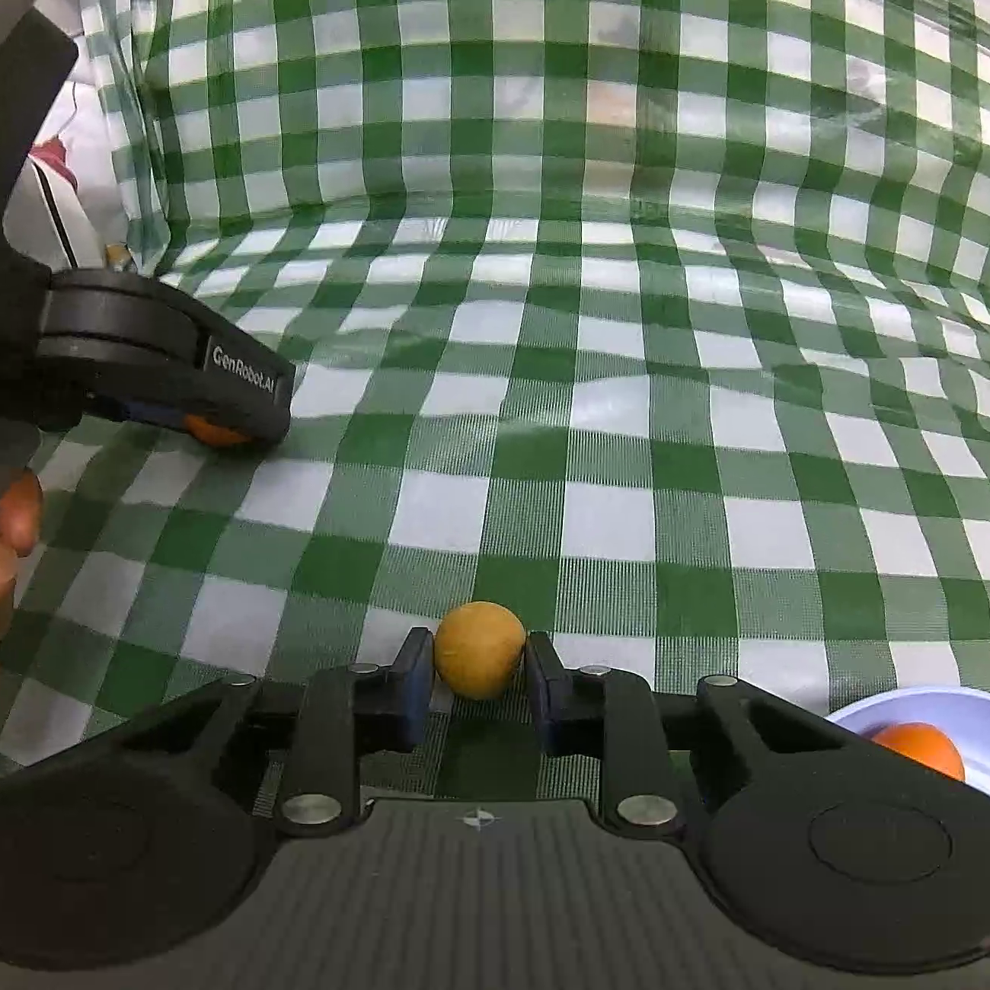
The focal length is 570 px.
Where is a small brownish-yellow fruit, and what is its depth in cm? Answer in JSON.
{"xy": [478, 640], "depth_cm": 13.5}
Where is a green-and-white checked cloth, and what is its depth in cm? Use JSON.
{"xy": [685, 335], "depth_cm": 25.8}
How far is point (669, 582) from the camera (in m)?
0.17
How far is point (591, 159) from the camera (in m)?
0.32
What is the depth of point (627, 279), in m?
0.29
